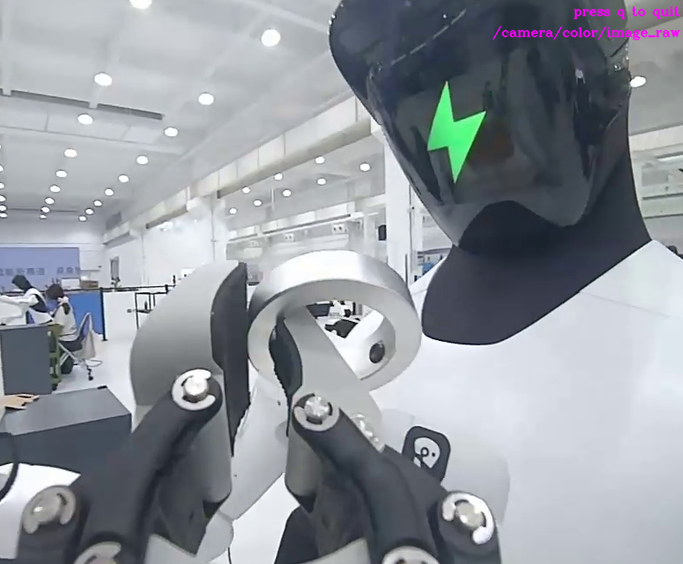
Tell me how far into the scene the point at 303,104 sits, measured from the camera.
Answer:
About 669 centimetres.
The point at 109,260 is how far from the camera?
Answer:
About 688 centimetres.
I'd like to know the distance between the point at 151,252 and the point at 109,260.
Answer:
About 78 centimetres.
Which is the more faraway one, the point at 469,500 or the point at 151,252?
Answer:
The point at 151,252.
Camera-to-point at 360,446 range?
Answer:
About 8 centimetres.
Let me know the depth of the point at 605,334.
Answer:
About 26 centimetres.
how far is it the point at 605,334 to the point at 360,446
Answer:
About 23 centimetres.
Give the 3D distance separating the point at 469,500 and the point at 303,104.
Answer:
About 723 centimetres.
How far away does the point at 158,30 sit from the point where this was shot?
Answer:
About 467 centimetres.
